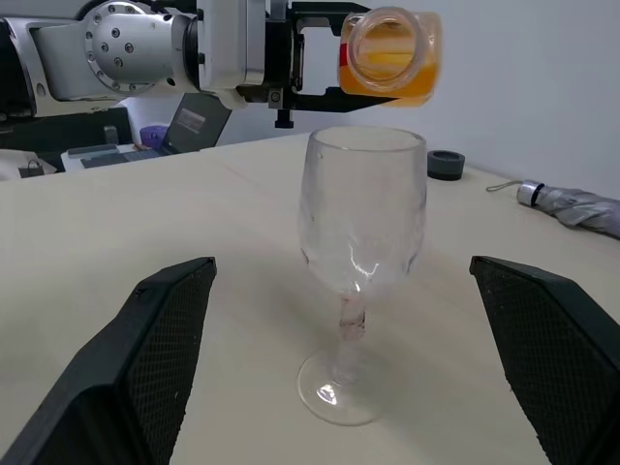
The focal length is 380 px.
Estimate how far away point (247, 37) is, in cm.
20.6
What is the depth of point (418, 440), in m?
0.234
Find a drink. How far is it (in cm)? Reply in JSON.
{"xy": [392, 83], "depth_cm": 22.0}
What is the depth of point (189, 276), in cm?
8.5
